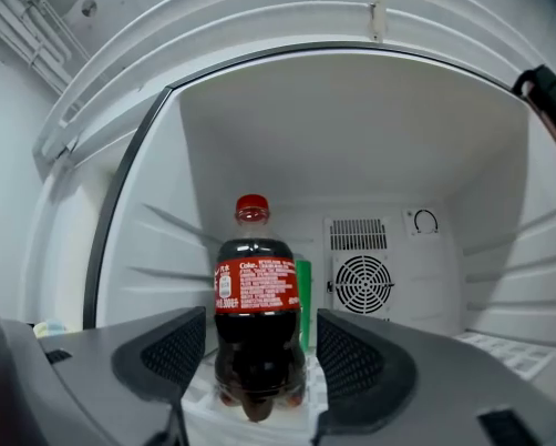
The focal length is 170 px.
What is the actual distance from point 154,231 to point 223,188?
9.7 centimetres

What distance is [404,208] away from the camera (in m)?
0.25

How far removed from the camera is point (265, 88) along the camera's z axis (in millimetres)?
116

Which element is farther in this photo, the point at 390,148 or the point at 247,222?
the point at 390,148

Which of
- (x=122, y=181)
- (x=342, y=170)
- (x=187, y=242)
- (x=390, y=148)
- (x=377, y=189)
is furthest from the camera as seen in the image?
(x=377, y=189)

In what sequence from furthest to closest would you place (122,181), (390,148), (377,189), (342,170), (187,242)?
(377,189)
(342,170)
(390,148)
(187,242)
(122,181)

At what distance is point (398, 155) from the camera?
6.61 inches

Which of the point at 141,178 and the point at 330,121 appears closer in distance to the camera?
the point at 141,178

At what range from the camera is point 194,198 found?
0.14 metres

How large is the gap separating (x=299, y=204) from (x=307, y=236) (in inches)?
2.10

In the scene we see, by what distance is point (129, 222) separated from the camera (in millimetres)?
79

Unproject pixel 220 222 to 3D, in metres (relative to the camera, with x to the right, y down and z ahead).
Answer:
(-0.065, -0.001, 0.182)

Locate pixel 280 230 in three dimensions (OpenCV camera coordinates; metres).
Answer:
(0.005, 0.012, 0.272)

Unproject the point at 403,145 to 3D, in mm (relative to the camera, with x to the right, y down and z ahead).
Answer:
(139, -84, 154)

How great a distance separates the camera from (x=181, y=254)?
0.12 m

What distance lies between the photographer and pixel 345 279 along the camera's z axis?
224 mm

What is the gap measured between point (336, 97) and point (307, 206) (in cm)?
17.1

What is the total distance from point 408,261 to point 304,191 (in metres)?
0.19

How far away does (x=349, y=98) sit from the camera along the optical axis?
119 millimetres

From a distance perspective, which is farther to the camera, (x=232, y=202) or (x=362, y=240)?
(x=362, y=240)

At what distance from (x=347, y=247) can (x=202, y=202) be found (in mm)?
208

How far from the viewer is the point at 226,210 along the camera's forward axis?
0.19 meters

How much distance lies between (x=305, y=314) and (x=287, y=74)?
0.21m
